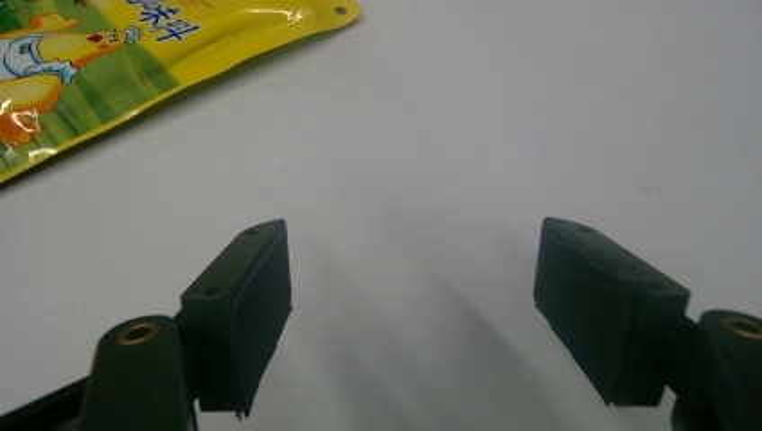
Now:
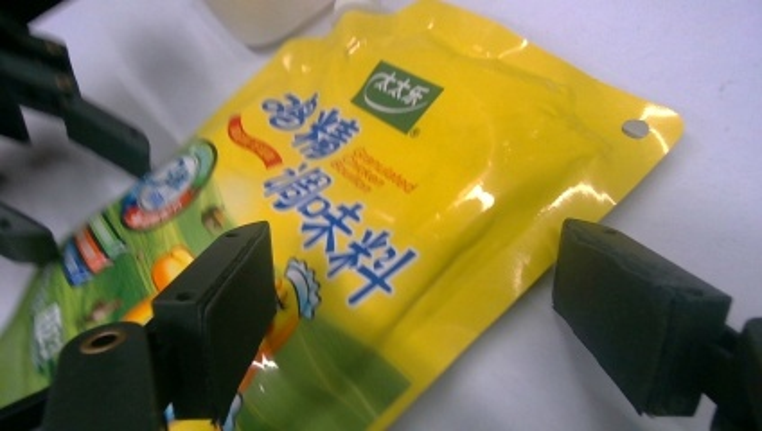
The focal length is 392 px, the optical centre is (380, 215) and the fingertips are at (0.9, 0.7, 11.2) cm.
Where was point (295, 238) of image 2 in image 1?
[135, 16]
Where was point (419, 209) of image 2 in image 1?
[211, 14]
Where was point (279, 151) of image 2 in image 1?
out of view
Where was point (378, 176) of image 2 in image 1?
[196, 2]
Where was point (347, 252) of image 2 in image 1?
[164, 26]
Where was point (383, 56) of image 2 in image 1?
out of view
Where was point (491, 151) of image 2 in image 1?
out of view
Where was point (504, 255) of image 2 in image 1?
[251, 43]
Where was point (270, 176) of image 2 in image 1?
out of view
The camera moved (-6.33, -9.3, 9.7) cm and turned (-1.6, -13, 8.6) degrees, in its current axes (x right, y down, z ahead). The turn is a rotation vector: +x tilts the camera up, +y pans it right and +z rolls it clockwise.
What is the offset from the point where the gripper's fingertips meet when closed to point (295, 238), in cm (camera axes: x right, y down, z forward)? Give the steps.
Match in image 1: (135, 16)
Lens distortion: small
Without the rotation = (135, 16) rotated by (1.6, 13, -8.6) degrees = (219, 54)
Disparity in y = 54 - 238 = -184 px
Pixels from centre = 54 - 215 = -161 px
Depth = (focal length * move down - pixels from centre * move ahead) / disparity = (392 * (-9.3) - (-161) * 9.7) / (-184) = (-3645.6 - (-1561.7)) / (-184) = -2083.9 / (-184) = 11.3 cm
Right of the camera = (x - centre x) * depth / focal length = (295 - 380) * 11.3 / 392 = -2.5 cm
Down from the camera = (y - centre y) * depth / focal length = (238 - 215) * 11.3 / 392 = 0.7 cm
Offset = (right, down, depth) - fingertips = (-2.5, 0.7, 11.3) - (0.9, 0.7, 11.2) = (-3.4, 0.0, 0.1) cm
Between the fingers? maybe
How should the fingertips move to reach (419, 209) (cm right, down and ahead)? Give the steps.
Match in image 1: (211, 14)
Lens distortion: small
Without the rotation = (211, 14) rotated by (1.6, 13, -8.6) degrees = (280, 35)
Disparity in y = 35 - 209 = -174 px
Pixels from centre = 35 - 215 = -180 px
Depth = (focal length * move down - pixels from centre * move ahead) / disparity = (392 * (-9.3) - (-180) * 9.7) / (-174) = (-3645.6 - (-1746)) / (-174) = -1899.6 / (-174) = 10.9 cm
Right of the camera = (x - centre x) * depth / focal length = (419 - 380) * 10.9 / 392 = 1.1 cm
Down from the camera = (y - centre y) * depth / focal length = (209 - 215) * 10.9 / 392 = -0.2 cm
Offset = (right, down, depth) - fingertips = (1.1, -0.2, 10.9) - (0.9, 0.7, 11.2) = (0.2, -0.9, -0.3) cm
Between the fingers? yes
